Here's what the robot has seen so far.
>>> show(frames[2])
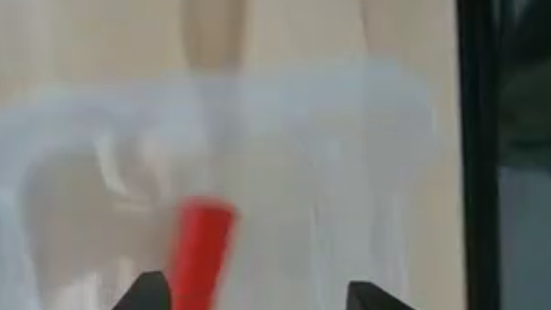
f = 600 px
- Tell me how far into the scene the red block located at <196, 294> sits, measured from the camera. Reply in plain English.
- In camera coordinates, the red block located at <196, 294> has a depth of 22.1 cm.
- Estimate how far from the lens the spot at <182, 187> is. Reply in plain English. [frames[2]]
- The scene depth at the spot at <182, 187> is 24.8 cm.
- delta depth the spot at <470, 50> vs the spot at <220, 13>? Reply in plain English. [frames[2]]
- The distance from the camera to the spot at <470, 50> exceeds that to the spot at <220, 13> by 4.7 cm.
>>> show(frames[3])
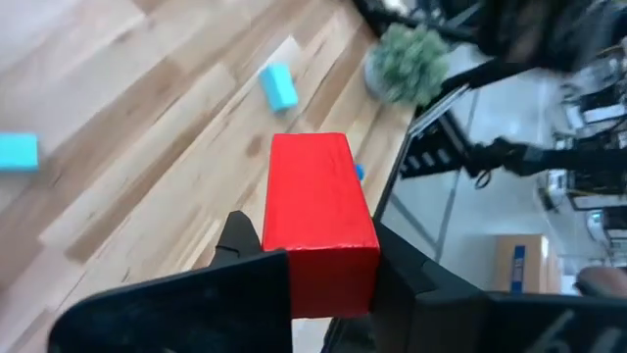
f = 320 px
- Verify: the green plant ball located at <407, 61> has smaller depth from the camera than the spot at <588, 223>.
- yes
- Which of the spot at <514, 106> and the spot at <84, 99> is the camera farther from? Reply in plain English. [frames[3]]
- Depth comparison of the spot at <514, 106> and the spot at <84, 99>: the farther is the spot at <514, 106>.
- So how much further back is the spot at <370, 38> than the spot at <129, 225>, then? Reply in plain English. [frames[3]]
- The spot at <370, 38> is more remote from the camera than the spot at <129, 225> by 34.2 cm.
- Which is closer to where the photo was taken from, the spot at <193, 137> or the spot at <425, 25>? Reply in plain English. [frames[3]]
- Of the spot at <193, 137> and the spot at <425, 25>, the lower depth value goes to the spot at <193, 137>.
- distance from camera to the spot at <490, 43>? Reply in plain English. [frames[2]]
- The range from the camera to the spot at <490, 43> is 30.8 cm.
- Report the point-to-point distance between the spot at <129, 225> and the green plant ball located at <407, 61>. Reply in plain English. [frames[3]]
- The straight-line distance between the spot at <129, 225> and the green plant ball located at <407, 61> is 46.7 cm.
